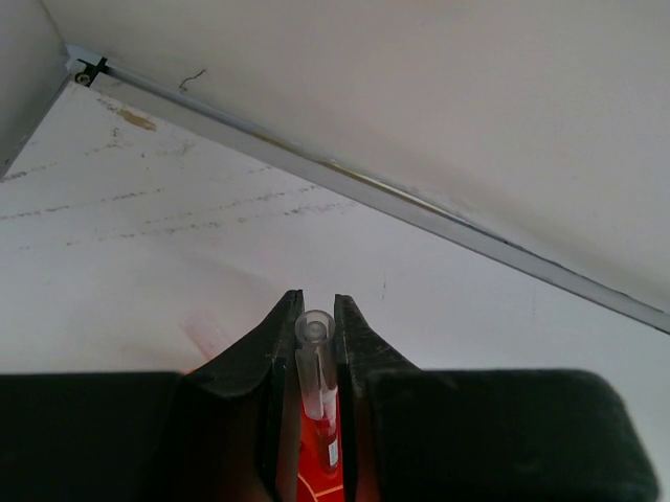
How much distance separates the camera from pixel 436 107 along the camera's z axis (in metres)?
0.273

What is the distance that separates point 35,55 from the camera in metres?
0.321

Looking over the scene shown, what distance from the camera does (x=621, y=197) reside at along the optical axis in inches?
11.59

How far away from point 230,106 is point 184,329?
19.2 centimetres

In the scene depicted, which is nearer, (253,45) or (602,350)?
(253,45)

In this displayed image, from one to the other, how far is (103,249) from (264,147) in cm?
15.2

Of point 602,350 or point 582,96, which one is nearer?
point 582,96

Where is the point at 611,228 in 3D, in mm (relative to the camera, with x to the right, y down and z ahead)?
(225, -23, 334)

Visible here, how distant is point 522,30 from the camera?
20.3 centimetres

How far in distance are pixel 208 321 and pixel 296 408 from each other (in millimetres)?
203

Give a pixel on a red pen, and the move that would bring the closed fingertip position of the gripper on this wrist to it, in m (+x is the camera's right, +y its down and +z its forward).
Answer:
(315, 404), offset (-0.002, 0.033, -0.014)

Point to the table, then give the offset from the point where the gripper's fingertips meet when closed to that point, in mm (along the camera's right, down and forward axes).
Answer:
(157, 241), offset (-129, -28, 156)

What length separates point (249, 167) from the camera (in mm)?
341

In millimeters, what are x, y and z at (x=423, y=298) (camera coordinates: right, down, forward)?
(73, 36, 350)

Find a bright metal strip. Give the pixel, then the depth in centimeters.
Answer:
(440, 214), 39.0 centimeters

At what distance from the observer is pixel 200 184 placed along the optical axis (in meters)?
0.326

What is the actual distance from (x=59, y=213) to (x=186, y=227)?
8.8 cm

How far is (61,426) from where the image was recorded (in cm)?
3.1

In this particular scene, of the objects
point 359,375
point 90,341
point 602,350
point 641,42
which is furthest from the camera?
point 602,350

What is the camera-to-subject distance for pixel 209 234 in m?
0.317
